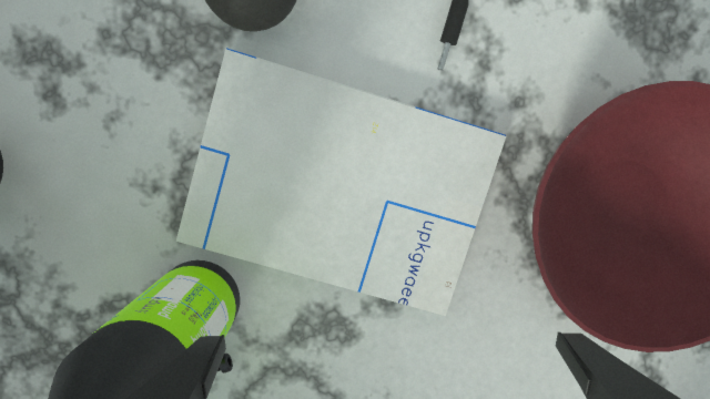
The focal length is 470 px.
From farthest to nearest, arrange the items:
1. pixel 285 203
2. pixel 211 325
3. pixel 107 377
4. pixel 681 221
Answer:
1. pixel 681 221
2. pixel 285 203
3. pixel 211 325
4. pixel 107 377

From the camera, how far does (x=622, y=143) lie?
31.3 centimetres

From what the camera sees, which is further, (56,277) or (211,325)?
(56,277)

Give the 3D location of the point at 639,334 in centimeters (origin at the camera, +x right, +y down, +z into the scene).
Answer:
(17.8, 8.5, 29.6)

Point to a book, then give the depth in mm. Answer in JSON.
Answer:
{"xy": [337, 183], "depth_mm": 301}

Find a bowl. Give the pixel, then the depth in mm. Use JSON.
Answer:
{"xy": [632, 220], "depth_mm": 324}

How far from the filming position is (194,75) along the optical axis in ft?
1.00

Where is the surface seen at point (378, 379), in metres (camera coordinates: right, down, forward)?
(0.017, 0.129, 0.337)

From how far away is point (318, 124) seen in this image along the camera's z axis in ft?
0.97

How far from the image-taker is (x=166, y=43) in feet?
0.98

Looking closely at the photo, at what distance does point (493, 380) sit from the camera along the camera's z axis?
0.34m

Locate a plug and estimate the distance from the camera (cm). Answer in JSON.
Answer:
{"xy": [453, 28], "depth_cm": 29.5}

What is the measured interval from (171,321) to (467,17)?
0.25 meters

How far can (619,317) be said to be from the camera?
1.002ft

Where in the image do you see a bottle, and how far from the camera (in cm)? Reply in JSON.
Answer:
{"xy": [150, 333], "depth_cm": 20.9}

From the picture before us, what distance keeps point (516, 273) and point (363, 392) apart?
5.43 inches

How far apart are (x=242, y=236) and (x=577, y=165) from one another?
0.23m

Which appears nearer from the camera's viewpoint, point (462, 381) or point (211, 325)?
point (211, 325)

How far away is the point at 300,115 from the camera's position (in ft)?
0.96

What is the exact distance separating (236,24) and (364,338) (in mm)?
220

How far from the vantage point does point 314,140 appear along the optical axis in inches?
11.67
